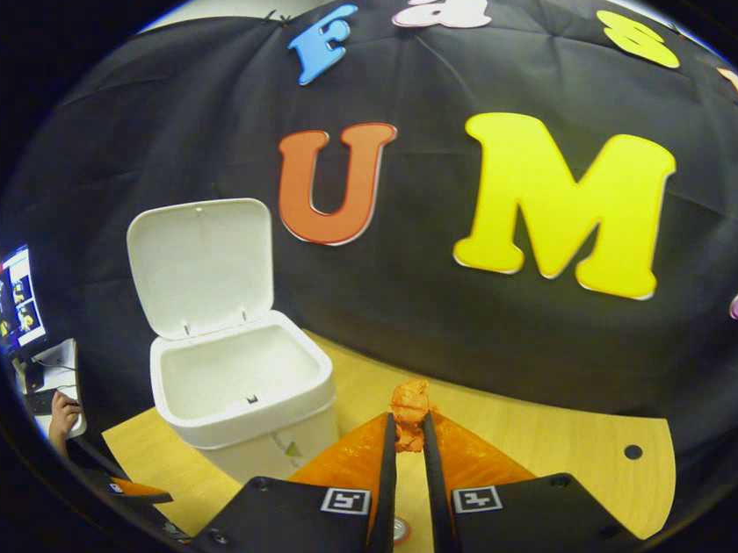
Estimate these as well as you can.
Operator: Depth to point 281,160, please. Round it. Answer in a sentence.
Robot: That's 64 centimetres.
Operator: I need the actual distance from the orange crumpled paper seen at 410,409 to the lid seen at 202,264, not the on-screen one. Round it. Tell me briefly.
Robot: Estimated: 33 centimetres.
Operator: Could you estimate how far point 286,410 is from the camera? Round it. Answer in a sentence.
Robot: Point 286,410 sits about 24 centimetres away.
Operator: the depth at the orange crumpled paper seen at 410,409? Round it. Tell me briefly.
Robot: 13 centimetres.
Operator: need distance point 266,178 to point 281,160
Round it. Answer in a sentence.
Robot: They're about 8 centimetres apart.
